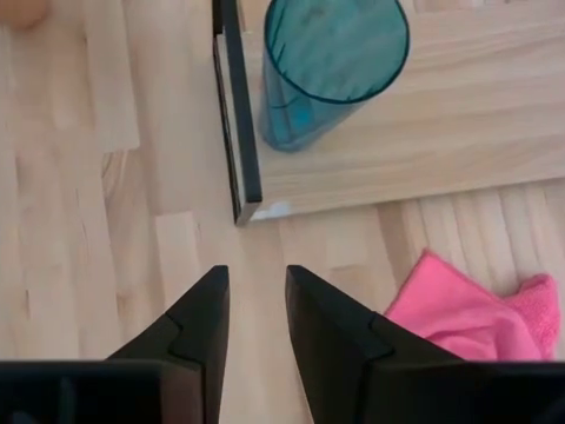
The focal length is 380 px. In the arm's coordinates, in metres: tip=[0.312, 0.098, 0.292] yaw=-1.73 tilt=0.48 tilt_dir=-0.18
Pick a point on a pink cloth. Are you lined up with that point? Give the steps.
Pink cloth: pixel (471, 318)
Spot straight below the gripper: (235, 267)
Gap right in the image ≈ 0.248 m
Gap up in the image ≈ -0.052 m
Image right, in the arm's axes = (cos(yaw), sin(yaw)) = (cos(-1.73), sin(-1.73)) = (-0.159, -0.987)
Image up, in the arm's axes = (-sin(yaw), cos(yaw)) = (0.987, -0.159)
Move = gap right × image right + gap up × image up = 0.248 × (-0.159, -0.987) + (-0.052) × (0.987, -0.159) = (-0.091, -0.237) m
Goal = tip + move = (0.312, 0.098) + (-0.091, -0.237) = (0.221, -0.139) m
Distance to move = √((-0.091)² + (-0.237)²) = 0.254 m
Lined up (within 0.02 m)? 0.254 ≥ 0.02, so no
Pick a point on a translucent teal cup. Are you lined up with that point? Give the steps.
Translucent teal cup: pixel (330, 59)
Spot straight below the gripper: (235, 267)
Gap right in the image ≈ 0.075 m
Gap up in the image ≈ 0.173 m
Image right, in the arm's axes = (cos(yaw), sin(yaw)) = (cos(-1.73), sin(-1.73)) = (-0.159, -0.987)
Image up, in the arm's axes = (-sin(yaw), cos(yaw)) = (0.987, -0.159)
Move = gap right × image right + gap up × image up = 0.075 × (-0.159, -0.987) + 0.173 × (0.987, -0.159) = (0.159, -0.102) m
Goal = tip + move = (0.312, 0.098) + (0.159, -0.102) = (0.471, -0.004) m
Distance to move = √(0.159² + (-0.102)²) = 0.189 m
Lined up (within 0.02 m)? 0.189 ≥ 0.02, so no
